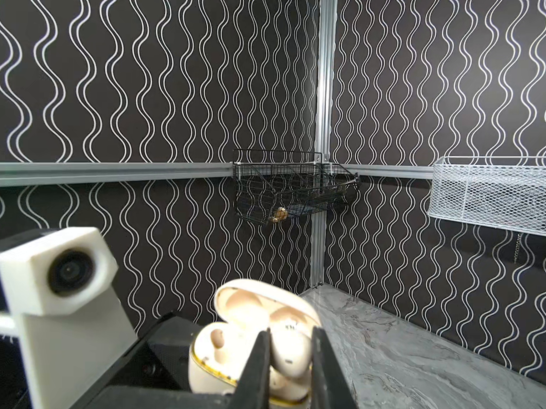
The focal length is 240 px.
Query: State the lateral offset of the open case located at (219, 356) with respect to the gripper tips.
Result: Left 2.8 cm
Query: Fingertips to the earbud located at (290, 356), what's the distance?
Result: 1.8 cm
